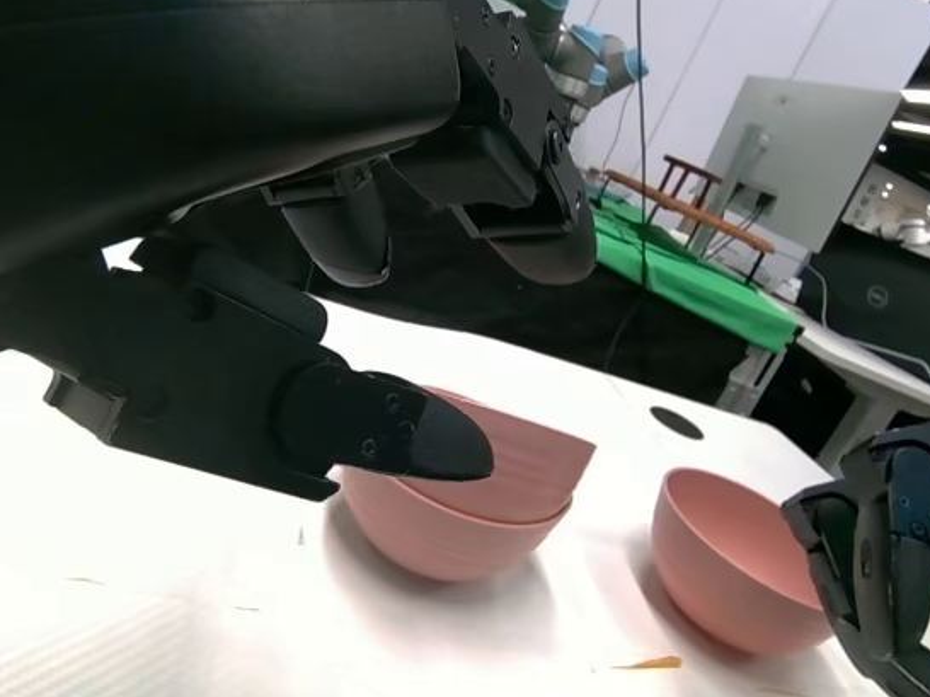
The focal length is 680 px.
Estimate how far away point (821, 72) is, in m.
2.385
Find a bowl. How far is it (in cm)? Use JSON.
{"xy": [763, 610], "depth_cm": 32.2}
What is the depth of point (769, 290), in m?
1.645
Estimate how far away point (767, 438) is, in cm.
76.2
